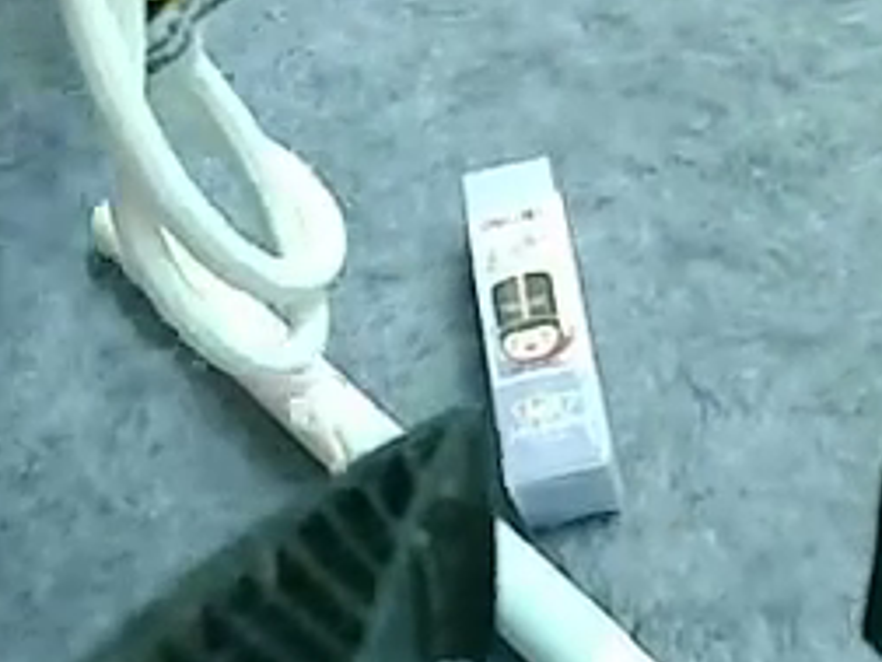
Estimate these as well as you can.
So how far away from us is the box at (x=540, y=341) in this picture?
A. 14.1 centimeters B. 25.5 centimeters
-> B. 25.5 centimeters
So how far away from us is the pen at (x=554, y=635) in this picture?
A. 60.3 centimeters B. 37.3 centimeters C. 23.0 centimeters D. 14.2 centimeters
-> C. 23.0 centimeters
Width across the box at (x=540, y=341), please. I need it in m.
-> 0.017 meters
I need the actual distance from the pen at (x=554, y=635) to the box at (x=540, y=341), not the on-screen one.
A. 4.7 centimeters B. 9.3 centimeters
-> A. 4.7 centimeters
